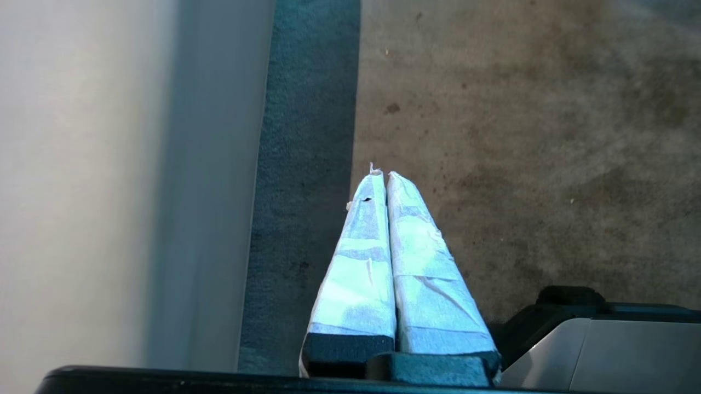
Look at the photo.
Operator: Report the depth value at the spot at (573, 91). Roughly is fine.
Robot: Roughly 25 in.
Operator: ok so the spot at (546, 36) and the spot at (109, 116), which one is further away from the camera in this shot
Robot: The spot at (546, 36).
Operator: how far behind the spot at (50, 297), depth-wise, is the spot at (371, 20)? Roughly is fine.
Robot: Roughly 18 in.
